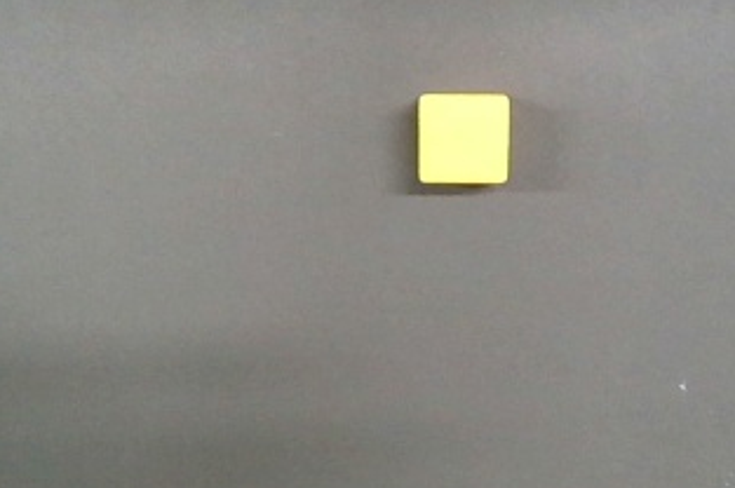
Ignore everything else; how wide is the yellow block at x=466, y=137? 2.1 in.
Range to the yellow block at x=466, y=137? 20.1 in.
